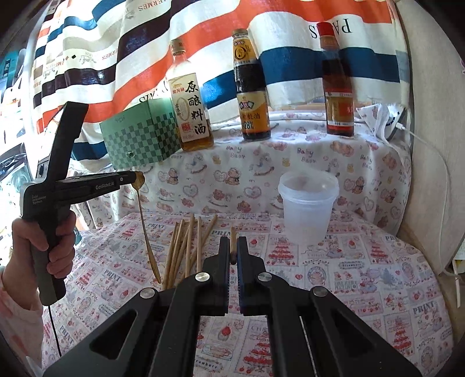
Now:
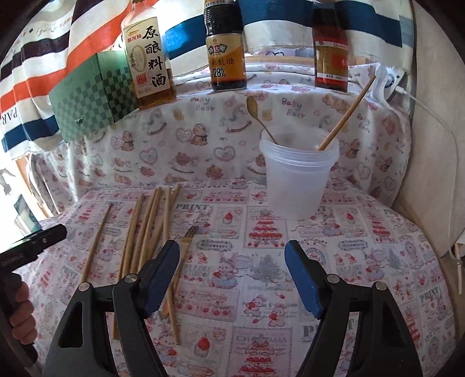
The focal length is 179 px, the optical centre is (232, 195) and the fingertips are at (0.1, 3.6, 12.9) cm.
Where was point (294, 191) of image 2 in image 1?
[304, 222]
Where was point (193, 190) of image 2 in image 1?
[226, 221]
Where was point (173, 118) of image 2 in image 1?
[212, 162]
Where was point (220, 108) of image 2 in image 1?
[249, 156]
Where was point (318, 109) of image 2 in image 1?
[327, 155]
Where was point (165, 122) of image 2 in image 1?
[205, 165]
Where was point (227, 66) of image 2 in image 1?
[255, 120]
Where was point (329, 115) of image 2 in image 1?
[336, 159]
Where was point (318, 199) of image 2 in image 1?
[324, 230]
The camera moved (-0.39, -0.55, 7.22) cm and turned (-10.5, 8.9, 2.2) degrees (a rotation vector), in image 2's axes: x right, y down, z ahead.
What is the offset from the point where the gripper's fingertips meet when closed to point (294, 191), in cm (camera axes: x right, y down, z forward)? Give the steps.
Same point in image 1: (304, 222)
Lens distortion: too large to triangulate
Depth ≈ 19.7 cm
Right of the camera ≈ 7.2 cm
Down from the camera ≈ -0.5 cm
Offset = (right, down, depth) − fingertips = (7.2, -0.5, 19.7) − (0.1, 3.6, 12.9) = (7.1, -4.1, 6.8) cm
Would closing now pinch that exact spot? no
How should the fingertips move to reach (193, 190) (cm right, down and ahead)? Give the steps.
Same point in image 1: (226, 221)
Lens distortion: small
With the camera's turn undone = (226, 221) rotated by (10.5, -8.9, -2.2) degrees = (198, 189)
Shift in x = 198 − 193 = 5 px, too small to triangulate
Depth ≈ 30.2 cm
Right of the camera ≈ -6.8 cm
Down from the camera ≈ -0.8 cm
Offset = (right, down, depth) − fingertips = (-6.8, -0.8, 30.2) − (0.1, 3.6, 12.9) = (-6.9, -4.4, 17.3) cm
Would closing now pinch that exact spot? no
